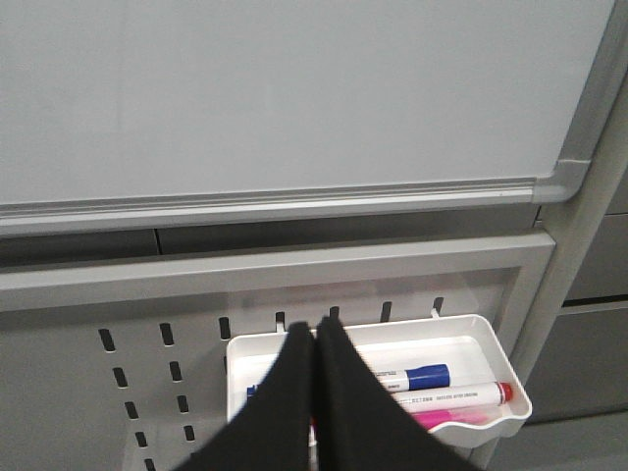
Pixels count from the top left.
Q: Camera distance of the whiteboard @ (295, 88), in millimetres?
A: 252 mm.
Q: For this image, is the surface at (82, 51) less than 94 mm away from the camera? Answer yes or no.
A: No.
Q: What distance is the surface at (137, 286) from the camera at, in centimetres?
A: 28.3 cm.
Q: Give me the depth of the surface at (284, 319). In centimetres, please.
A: 35.3 cm.
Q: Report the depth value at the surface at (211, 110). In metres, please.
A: 0.252 m.
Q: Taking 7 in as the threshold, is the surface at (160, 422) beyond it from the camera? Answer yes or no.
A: Yes.
